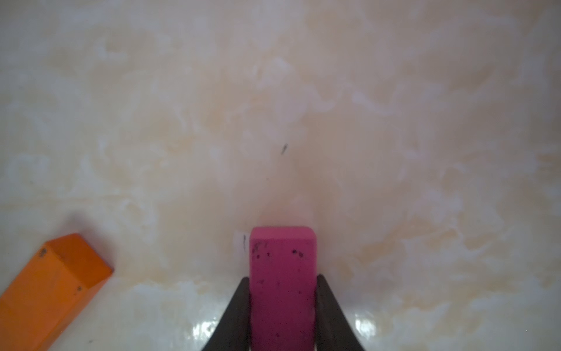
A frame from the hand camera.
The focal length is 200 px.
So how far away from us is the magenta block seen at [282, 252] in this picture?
It's 8.2 cm away.
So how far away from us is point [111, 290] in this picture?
It's 10.5 cm away.
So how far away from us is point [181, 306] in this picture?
It's 10.3 cm away.
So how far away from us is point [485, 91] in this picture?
It's 8.9 cm away.
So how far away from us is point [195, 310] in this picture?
It's 10.3 cm away.
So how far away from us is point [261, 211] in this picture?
It's 9.8 cm away.
